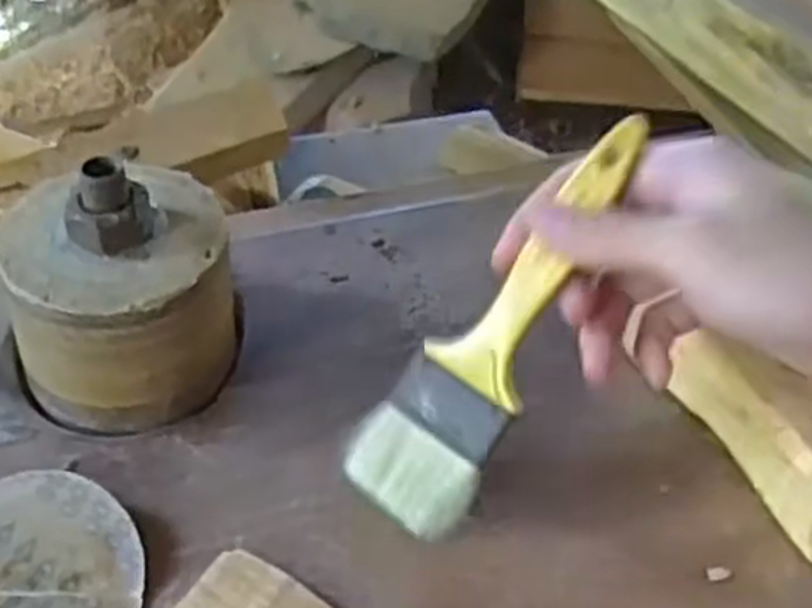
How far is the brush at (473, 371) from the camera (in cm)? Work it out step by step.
Edges: (638, 112), (411, 532)
Real size across the line of sight ≈ 18.8 cm
Size in pixels = √((638 − 411)² + (532 − 112)²) = 477 px
Focal length ≈ 1020 px
Distance from the camera = focal length × real size ÷ size in pixels = 1020 × 18.8 ÷ 477 = 40.2 cm
